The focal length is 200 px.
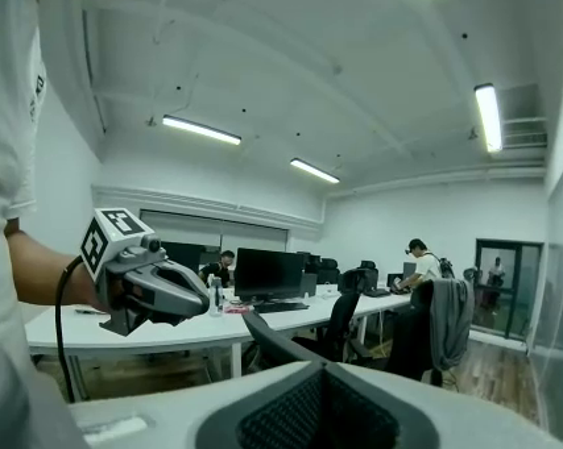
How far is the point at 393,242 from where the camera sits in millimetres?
4058

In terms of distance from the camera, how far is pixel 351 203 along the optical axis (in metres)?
5.317

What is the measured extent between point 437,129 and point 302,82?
8.355ft

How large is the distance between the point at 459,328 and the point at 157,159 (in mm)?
5302

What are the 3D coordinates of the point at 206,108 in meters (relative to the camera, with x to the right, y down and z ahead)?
(-1.438, -2.162, 3.581)

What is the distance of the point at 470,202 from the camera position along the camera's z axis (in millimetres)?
2846

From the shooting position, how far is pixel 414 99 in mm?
2546

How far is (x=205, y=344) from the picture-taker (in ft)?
3.247

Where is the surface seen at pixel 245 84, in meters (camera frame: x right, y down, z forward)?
(-0.632, -2.223, 3.005)

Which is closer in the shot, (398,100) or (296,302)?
(296,302)

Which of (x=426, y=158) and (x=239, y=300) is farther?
(x=426, y=158)

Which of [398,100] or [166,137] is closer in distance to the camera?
[398,100]

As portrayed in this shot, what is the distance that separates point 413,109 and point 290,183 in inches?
137.37

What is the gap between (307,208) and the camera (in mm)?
5799

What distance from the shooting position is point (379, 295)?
2385 mm

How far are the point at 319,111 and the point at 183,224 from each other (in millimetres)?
3881

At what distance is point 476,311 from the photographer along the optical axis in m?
2.454

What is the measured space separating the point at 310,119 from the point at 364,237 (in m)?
3.012

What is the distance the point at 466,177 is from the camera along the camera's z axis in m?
2.759

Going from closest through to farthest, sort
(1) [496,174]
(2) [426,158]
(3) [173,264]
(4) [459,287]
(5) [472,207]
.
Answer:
(3) [173,264]
(4) [459,287]
(1) [496,174]
(5) [472,207]
(2) [426,158]

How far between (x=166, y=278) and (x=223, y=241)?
519.7 centimetres

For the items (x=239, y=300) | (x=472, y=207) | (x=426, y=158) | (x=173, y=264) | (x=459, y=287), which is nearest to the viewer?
(x=173, y=264)

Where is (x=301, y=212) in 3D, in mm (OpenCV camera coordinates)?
(550, -344, 5690)
